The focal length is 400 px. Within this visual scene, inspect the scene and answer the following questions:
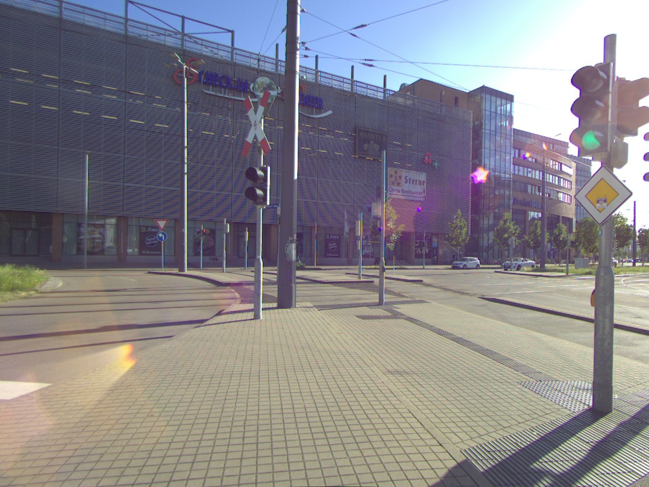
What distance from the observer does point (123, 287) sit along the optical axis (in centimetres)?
1502

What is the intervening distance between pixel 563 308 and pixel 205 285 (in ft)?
41.8

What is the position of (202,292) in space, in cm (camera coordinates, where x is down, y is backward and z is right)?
(160, -1365, -411)

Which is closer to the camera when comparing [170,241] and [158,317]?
[158,317]

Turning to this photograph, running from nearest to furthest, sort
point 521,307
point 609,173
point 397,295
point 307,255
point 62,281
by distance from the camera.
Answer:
point 609,173
point 521,307
point 397,295
point 62,281
point 307,255

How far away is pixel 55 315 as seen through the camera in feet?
28.8

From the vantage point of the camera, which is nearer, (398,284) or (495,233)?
(398,284)

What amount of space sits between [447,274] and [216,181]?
91.4 feet

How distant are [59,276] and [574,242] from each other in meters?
81.9

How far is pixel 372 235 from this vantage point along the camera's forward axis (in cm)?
4426

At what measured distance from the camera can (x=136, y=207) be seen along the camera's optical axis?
40.7 m

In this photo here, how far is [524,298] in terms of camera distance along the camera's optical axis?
14.3 meters

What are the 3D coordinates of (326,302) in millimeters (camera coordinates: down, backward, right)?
(1653, -11642, 76)

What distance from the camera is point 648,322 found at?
9.71m

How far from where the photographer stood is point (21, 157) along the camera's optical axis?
1436 inches

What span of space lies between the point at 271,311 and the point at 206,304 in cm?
290

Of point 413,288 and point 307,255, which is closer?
point 413,288

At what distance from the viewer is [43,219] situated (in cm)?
3949

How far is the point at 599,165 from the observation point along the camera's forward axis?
3871 mm

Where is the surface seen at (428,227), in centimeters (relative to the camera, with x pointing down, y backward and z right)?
(-223, -5882, 1543)

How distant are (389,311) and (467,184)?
57.8 metres

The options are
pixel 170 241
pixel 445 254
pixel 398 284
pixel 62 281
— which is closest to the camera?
pixel 62 281

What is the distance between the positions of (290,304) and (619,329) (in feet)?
24.0
